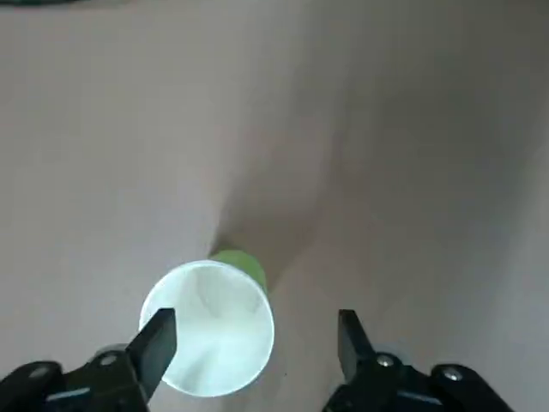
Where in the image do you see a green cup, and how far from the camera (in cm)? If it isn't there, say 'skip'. (x=211, y=327), 22.4 centimeters
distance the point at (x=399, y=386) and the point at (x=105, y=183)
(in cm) Measured in 3D, the distance from the point at (x=399, y=386) to the point at (x=105, y=183) is 25.0 centimeters.
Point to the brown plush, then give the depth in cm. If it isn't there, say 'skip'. skip
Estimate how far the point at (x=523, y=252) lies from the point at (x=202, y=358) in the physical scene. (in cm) The distance separating the point at (x=202, y=358) and the point at (x=523, y=252) is roughly 24.8 centimeters.
